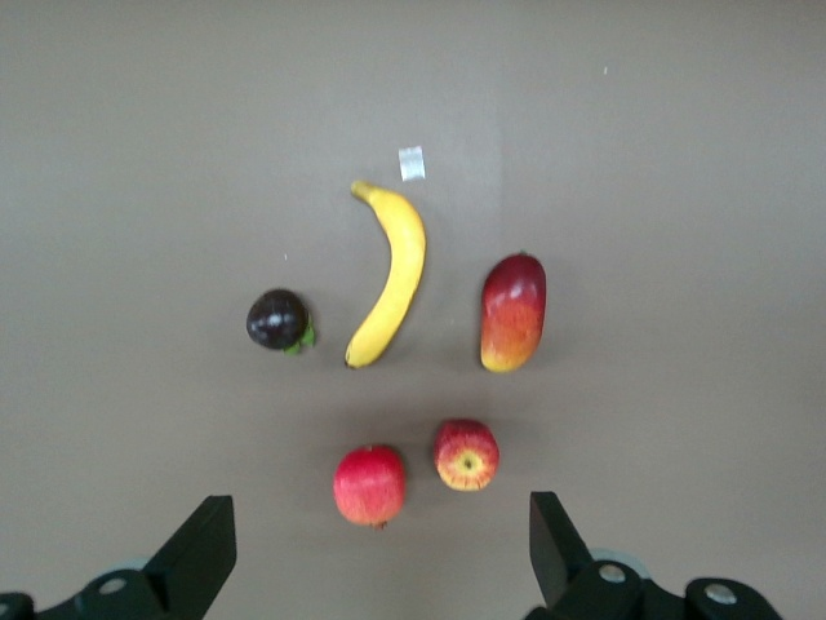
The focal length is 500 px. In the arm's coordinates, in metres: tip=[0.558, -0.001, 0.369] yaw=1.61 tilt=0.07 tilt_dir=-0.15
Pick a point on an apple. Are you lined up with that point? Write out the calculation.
Apple: at (466, 451)
Going straight down, the gripper lands at: (412, 317)
Gap right in the image ≈ 0.051 m
Gap up in the image ≈ -0.124 m
Image right, in the arm's axes = (cos(yaw), sin(yaw)) = (cos(1.61), sin(1.61)) = (-0.039, 0.999)
Image up, in the arm's axes = (-sin(yaw), cos(yaw)) = (-0.999, -0.039)
Move = gap right × image right + gap up × image up = 0.051 × (-0.039, 0.999) + (-0.124) × (-0.999, -0.039) = (0.122, 0.056) m
Target = tip + move = (0.558, -0.001) + (0.122, 0.056) = (0.680, 0.055) m
Distance to move = √(0.122² + 0.056²) = 0.134 m
Lined up (within 0.02 m)? 0.134 ≥ 0.02, so no
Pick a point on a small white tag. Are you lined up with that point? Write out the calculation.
Small white tag: at (411, 162)
Going straight down, the gripper lands at: (412, 317)
Gap right in the image ≈ 0.002 m
Gap up in the image ≈ 0.161 m
Image right, in the arm's axes = (cos(yaw), sin(yaw)) = (cos(1.61), sin(1.61)) = (-0.039, 0.999)
Image up, in the arm's axes = (-sin(yaw), cos(yaw)) = (-0.999, -0.039)
Move = gap right × image right + gap up × image up = 0.002 × (-0.039, 0.999) + 0.161 × (-0.999, -0.039) = (-0.161, -0.004) m
Target = tip + move = (0.558, -0.001) + (-0.161, -0.004) = (0.397, -0.005) m
Distance to move = √((-0.161)² + (-0.004)²) = 0.161 m
Lined up (within 0.02 m)? 0.161 ≥ 0.02, so no
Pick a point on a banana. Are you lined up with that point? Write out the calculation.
Banana: at (400, 220)
Going straight down, the gripper lands at: (412, 317)
Gap right in the image ≈ -0.009 m
Gap up in the image ≈ 0.101 m
Image right, in the arm's axes = (cos(yaw), sin(yaw)) = (cos(1.61), sin(1.61)) = (-0.039, 0.999)
Image up, in the arm's axes = (-sin(yaw), cos(yaw)) = (-0.999, -0.039)
Move = gap right × image right + gap up × image up = -0.009 × (-0.039, 0.999) + 0.101 × (-0.999, -0.039) = (-0.101, -0.013) m
Target = tip + move = (0.558, -0.001) + (-0.101, -0.013) = (0.457, -0.014) m
Distance to move = √((-0.101)² + (-0.013)²) = 0.102 m
Lined up (within 0.02 m)? 0.102 ≥ 0.02, so no
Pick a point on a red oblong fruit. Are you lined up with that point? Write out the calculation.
Red oblong fruit: at (514, 283)
Going straight down, the gripper lands at: (412, 317)
Gap right in the image ≈ 0.099 m
Gap up in the image ≈ 0.040 m
Image right, in the arm's axes = (cos(yaw), sin(yaw)) = (cos(1.61), sin(1.61)) = (-0.039, 0.999)
Image up, in the arm's axes = (-sin(yaw), cos(yaw)) = (-0.999, -0.039)
Move = gap right × image right + gap up × image up = 0.099 × (-0.039, 0.999) + 0.040 × (-0.999, -0.039) = (-0.044, 0.097) m
Target = tip + move = (0.558, -0.001) + (-0.044, 0.097) = (0.514, 0.096) m
Distance to move = √((-0.044)² + 0.097²) = 0.107 m
Lined up (within 0.02 m)? 0.107 ≥ 0.02, so no
